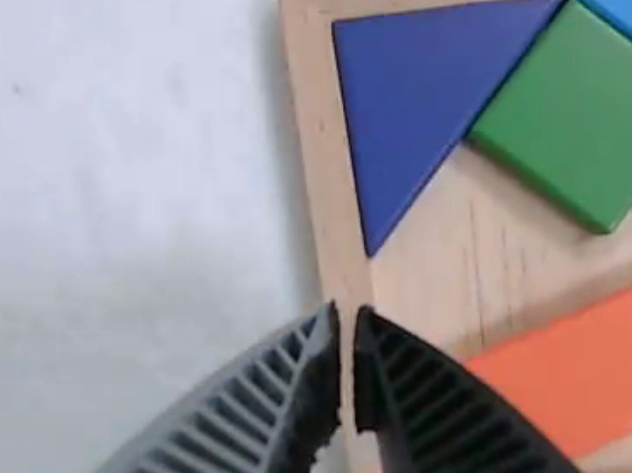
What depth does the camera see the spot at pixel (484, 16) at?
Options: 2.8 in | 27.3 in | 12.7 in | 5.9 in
5.9 in

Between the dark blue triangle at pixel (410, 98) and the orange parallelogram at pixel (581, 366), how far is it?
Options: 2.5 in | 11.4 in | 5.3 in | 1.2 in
2.5 in

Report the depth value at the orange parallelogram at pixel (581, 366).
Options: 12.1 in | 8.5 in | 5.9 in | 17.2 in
5.9 in

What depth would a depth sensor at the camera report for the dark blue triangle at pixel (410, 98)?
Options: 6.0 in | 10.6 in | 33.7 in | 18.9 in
6.0 in

